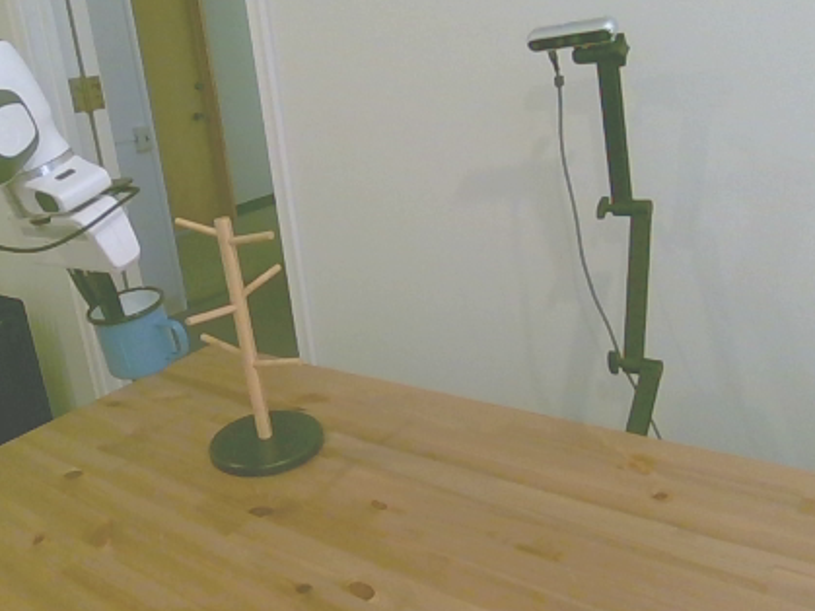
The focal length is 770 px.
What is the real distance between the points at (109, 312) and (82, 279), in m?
0.049
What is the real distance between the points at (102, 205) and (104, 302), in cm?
14.3
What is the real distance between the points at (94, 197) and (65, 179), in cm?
3.3
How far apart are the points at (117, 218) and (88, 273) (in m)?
0.100
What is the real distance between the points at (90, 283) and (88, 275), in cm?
1.2
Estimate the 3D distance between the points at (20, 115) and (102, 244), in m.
0.146
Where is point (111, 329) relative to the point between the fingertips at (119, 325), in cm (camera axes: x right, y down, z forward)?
-0.6, 0.4, -1.1
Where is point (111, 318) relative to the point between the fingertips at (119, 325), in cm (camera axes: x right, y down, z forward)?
-0.4, -1.1, -1.9
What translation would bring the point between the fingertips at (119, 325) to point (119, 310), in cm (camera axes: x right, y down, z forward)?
0.4, -1.9, -1.3
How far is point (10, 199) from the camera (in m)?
0.804
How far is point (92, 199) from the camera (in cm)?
79.4
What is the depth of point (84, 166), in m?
0.807
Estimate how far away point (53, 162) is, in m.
0.798
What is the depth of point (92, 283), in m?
0.870
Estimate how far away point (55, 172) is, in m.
0.799
